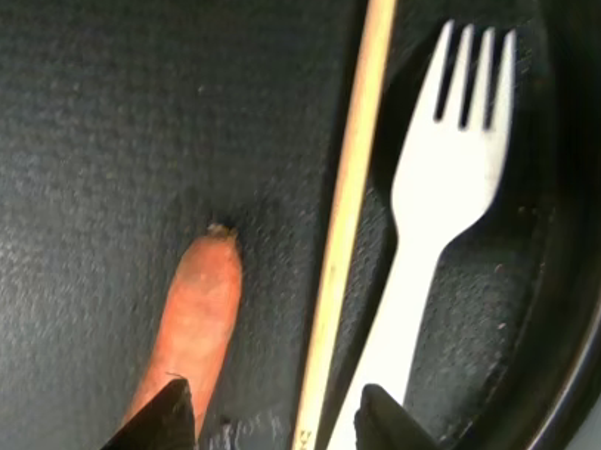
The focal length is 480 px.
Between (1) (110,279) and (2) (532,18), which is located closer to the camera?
(2) (532,18)

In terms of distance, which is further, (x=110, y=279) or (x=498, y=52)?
(x=110, y=279)

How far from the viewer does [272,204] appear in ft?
0.47

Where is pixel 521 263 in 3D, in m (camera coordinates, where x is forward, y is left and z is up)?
(0.144, -0.064, -0.011)

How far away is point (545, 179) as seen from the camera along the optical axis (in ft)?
0.44

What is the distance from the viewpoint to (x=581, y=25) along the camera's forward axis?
0.376ft

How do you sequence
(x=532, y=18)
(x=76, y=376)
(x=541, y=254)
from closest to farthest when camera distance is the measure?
(x=532, y=18) → (x=541, y=254) → (x=76, y=376)

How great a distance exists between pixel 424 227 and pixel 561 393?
2.58 inches

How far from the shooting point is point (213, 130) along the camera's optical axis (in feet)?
0.44

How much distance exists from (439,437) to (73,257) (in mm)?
139

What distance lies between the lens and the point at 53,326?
159 millimetres

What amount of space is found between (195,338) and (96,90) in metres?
0.08

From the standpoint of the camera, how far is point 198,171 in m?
0.14

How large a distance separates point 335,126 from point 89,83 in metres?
0.07

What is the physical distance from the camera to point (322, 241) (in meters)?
0.14

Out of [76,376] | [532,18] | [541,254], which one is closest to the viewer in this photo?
[532,18]

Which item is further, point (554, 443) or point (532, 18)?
point (554, 443)

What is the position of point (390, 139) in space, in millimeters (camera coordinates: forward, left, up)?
(134, -24, 23)

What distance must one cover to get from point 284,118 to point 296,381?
0.09 metres

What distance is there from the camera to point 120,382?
0.17 metres

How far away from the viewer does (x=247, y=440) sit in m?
0.17

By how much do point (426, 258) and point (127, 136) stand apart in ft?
0.30

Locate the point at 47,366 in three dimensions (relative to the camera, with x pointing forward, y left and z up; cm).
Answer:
(16.5, 9.1, -5.1)
